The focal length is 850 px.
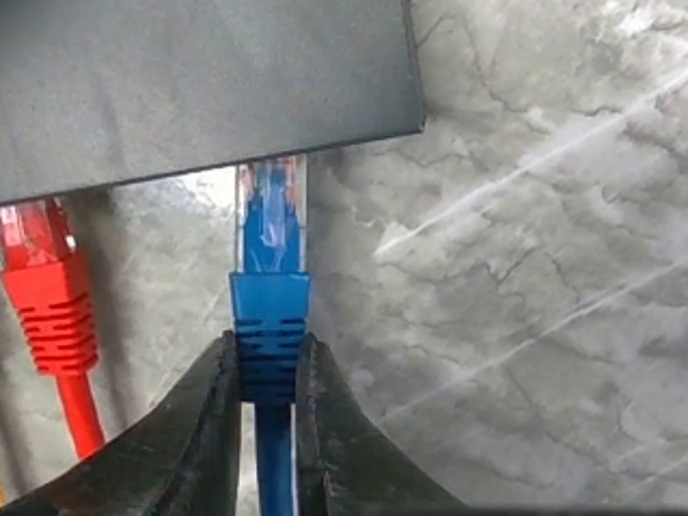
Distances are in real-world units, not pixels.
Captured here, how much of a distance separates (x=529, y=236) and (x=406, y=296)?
0.025 metres

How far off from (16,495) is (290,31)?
12.1cm

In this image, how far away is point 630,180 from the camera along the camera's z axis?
15.1 cm

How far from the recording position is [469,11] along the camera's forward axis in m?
0.147

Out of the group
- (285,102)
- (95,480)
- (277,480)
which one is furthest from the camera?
(277,480)

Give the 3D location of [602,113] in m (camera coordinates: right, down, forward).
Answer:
(0.044, -0.025, 0.148)

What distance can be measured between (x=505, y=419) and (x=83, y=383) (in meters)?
0.082

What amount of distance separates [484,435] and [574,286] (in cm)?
3.4

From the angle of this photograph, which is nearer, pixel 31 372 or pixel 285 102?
pixel 285 102

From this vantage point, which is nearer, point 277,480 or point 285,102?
point 285,102

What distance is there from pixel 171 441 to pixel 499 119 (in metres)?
0.085

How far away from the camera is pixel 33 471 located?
0.592 feet

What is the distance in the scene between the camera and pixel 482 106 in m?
0.150

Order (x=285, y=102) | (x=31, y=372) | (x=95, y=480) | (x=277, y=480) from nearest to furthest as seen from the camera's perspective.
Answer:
(x=95, y=480)
(x=285, y=102)
(x=277, y=480)
(x=31, y=372)

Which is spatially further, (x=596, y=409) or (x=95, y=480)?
(x=596, y=409)

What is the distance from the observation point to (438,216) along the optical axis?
15.6 cm

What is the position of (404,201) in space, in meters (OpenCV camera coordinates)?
(0.011, -0.010, 0.156)

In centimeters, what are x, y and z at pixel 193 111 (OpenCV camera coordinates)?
(-2.4, -2.3, 13.1)

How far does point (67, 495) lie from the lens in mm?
80

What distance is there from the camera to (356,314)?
163 mm

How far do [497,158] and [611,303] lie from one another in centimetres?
3.4

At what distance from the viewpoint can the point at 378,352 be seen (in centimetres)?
16.4

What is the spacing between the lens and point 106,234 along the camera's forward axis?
0.165 m
